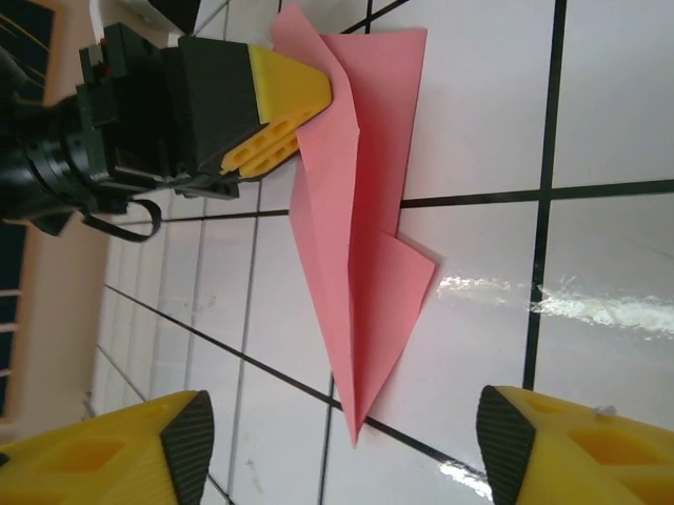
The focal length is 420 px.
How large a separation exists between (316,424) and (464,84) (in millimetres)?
179

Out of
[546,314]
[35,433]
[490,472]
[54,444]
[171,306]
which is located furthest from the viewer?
[35,433]

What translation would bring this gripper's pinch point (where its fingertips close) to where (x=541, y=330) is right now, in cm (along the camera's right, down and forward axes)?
(6.5, -1.0, 4.2)

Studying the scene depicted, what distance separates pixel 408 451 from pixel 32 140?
0.231 m

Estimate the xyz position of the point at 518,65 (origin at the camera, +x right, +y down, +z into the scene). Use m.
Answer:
(0.066, -0.069, 0.149)

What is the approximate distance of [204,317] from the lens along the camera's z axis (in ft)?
1.144

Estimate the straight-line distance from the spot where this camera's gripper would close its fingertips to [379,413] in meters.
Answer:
0.102

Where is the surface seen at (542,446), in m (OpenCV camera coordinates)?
(0.033, 0.030, 0.066)

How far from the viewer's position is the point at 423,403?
169mm

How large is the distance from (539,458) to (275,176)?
241mm

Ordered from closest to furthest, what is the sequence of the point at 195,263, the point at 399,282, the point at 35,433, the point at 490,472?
1. the point at 490,472
2. the point at 399,282
3. the point at 195,263
4. the point at 35,433

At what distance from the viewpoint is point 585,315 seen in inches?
4.95

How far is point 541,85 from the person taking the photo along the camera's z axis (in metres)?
0.142

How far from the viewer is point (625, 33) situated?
0.406ft

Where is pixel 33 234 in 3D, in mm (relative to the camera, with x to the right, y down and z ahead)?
(-481, -36, 652)

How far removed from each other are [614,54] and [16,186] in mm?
265

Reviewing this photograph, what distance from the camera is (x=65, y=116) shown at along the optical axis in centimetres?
20.1

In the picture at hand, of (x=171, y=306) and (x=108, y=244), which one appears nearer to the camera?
(x=171, y=306)

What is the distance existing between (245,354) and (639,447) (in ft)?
0.824

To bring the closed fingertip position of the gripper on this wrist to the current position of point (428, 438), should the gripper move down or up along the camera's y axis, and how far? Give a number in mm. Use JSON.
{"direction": "down", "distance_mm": 38}

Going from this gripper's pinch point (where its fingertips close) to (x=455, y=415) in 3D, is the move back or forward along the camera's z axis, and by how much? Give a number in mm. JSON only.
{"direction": "forward", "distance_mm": 64}

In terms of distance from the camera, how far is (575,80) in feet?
0.439

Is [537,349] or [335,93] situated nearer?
[537,349]

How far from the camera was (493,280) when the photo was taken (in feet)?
0.492

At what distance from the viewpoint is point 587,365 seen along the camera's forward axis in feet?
0.407

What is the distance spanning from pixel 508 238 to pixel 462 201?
0.082 ft

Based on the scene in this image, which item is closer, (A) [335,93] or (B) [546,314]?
(B) [546,314]
